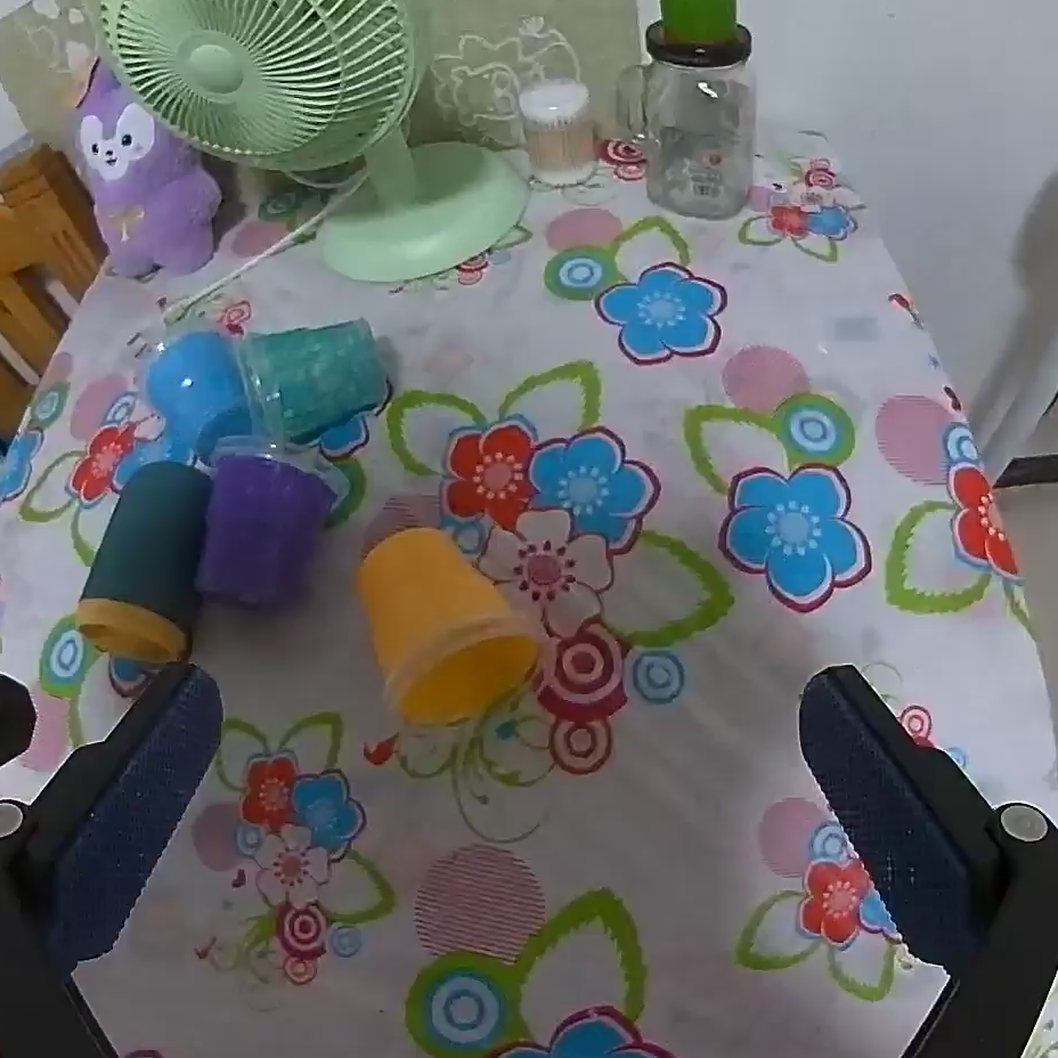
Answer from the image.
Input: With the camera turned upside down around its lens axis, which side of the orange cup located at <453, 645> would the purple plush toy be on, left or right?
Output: right
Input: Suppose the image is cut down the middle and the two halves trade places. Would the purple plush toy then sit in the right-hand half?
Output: yes
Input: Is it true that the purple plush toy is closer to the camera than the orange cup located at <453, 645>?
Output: no
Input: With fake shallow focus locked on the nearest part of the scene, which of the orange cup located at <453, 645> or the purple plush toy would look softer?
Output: the purple plush toy
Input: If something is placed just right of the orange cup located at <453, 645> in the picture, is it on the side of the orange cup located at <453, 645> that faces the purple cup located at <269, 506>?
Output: no
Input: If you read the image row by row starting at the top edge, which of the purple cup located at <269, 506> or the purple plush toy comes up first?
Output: the purple plush toy
